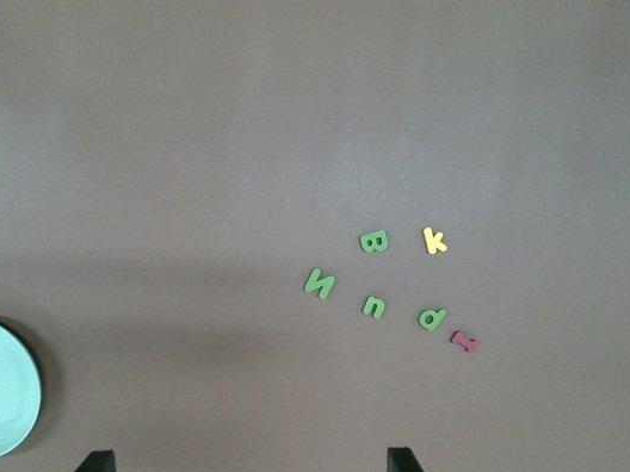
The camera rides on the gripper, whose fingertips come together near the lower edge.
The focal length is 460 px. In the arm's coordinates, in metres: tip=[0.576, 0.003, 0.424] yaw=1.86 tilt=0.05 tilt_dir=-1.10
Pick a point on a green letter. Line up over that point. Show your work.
Green letter: at (323, 285)
Where the gripper would land: (288, 292)
Gap right in the picture ≈ 0.044 m
Gap up in the picture ≈ 0.009 m
Picture right, in the arm's axes = (cos(yaw), sin(yaw)) = (cos(1.86), sin(1.86)) = (-0.285, 0.958)
Picture up, in the arm's axes = (-sin(yaw), cos(yaw)) = (-0.958, -0.285)
Move = gap right × picture right + gap up × picture up = 0.044 × (-0.285, 0.958) + 0.009 × (-0.958, -0.285) = (-0.021, 0.040) m
Goal = tip + move = (0.576, 0.003) + (-0.021, 0.040) = (0.555, 0.043) m
Distance to move = √((-0.021)² + 0.040²) = 0.045 m
Lined up already (within 0.02 m)? 0.045 ≥ 0.02, so no
